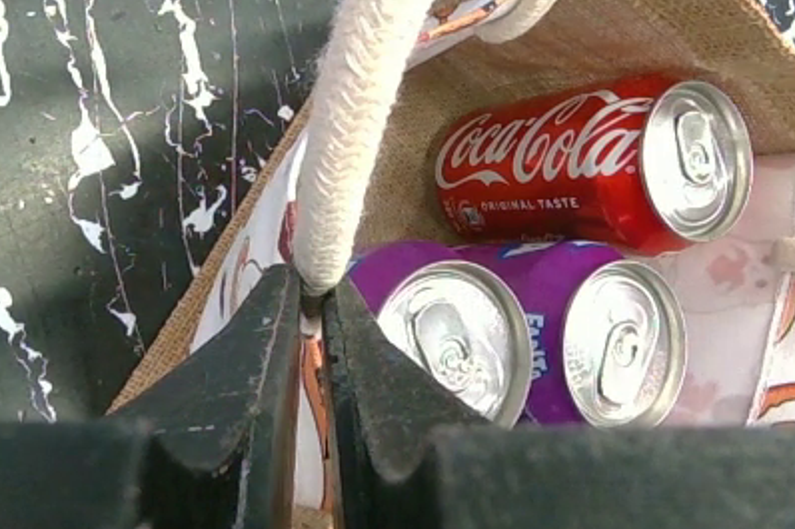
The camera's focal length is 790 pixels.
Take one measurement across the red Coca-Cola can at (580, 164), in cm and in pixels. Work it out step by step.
True size ≈ 11.5 cm
Endpoints: (436, 164), (752, 164)
Size in pixels = 752 - 436 = 316 px
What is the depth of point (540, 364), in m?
0.229
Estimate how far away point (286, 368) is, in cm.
10.7
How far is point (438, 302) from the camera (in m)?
0.207
